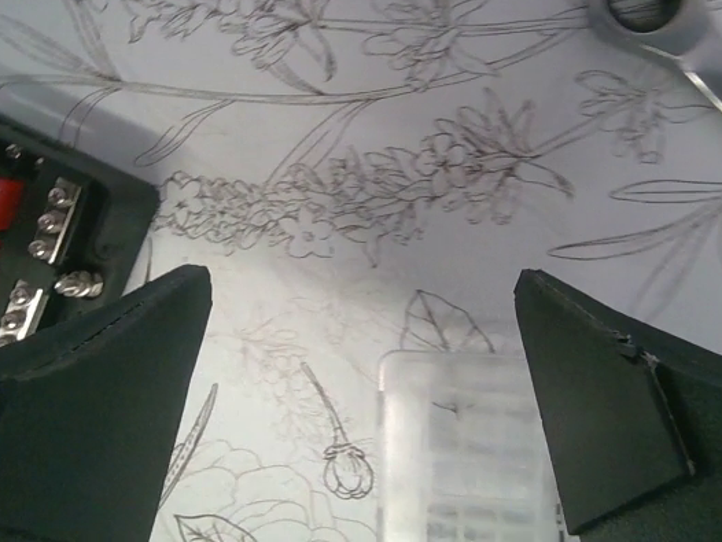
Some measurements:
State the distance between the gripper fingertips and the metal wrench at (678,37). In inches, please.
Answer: 5.3 inches
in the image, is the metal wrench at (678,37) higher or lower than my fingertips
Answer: higher
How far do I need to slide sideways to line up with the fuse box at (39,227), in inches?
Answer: 4.4 inches left
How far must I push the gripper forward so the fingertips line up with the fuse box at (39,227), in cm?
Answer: 3.6 centimetres
